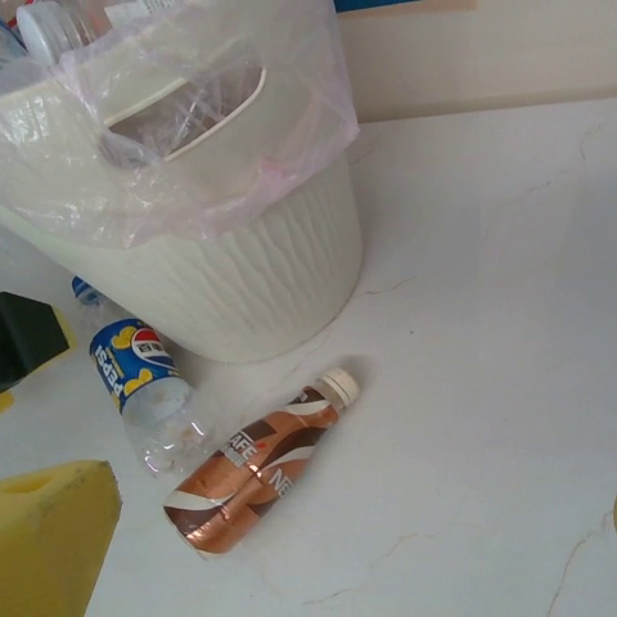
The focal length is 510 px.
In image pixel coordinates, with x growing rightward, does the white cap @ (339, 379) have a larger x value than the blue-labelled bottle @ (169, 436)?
yes
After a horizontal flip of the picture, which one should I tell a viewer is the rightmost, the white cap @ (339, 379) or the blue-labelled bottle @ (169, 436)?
the blue-labelled bottle
